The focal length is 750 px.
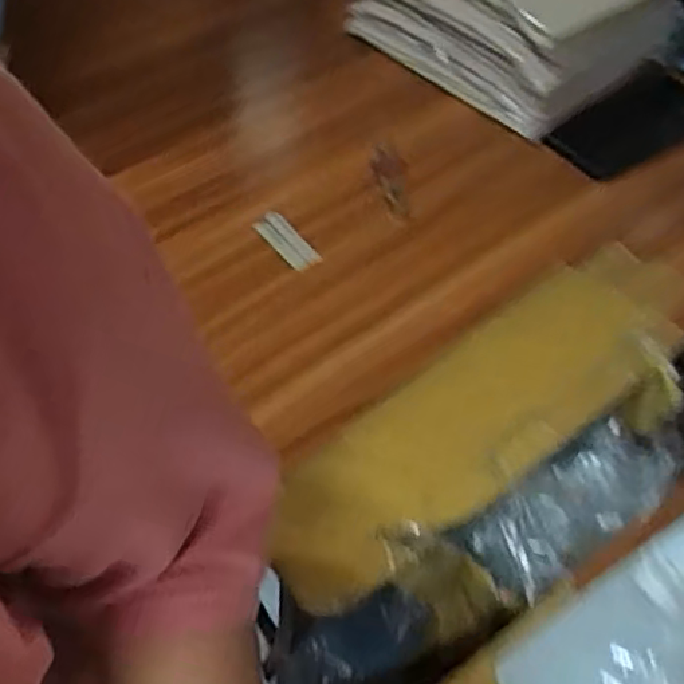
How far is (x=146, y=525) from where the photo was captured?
25.6 centimetres

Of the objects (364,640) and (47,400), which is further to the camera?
(364,640)

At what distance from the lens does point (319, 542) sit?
0.489 m

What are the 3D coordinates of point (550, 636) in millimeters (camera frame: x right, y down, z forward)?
(119, 171, 469)

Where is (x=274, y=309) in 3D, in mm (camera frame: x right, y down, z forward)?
(-56, -27, 605)

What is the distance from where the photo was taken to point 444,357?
0.593 m

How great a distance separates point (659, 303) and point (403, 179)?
0.234 m

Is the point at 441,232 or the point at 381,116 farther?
the point at 381,116

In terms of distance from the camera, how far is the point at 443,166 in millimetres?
719

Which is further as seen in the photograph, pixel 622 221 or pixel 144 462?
pixel 622 221

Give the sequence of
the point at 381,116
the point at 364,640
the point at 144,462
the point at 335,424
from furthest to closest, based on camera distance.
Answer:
the point at 381,116
the point at 364,640
the point at 335,424
the point at 144,462

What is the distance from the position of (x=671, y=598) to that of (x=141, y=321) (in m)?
0.403

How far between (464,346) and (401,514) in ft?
0.515

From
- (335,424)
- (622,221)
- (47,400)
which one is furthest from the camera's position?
(622,221)

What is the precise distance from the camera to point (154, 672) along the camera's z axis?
0.999ft

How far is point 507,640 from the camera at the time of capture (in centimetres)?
47.0

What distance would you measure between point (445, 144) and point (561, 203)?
12.2 centimetres

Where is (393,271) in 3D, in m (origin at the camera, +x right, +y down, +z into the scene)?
(0.041, -0.059, 0.638)

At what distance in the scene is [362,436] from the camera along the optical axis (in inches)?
21.06

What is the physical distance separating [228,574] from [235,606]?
1.5cm

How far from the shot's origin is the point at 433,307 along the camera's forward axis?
2.032 feet

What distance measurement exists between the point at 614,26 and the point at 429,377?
16.01 inches

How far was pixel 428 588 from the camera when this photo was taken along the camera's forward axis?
0.493 metres
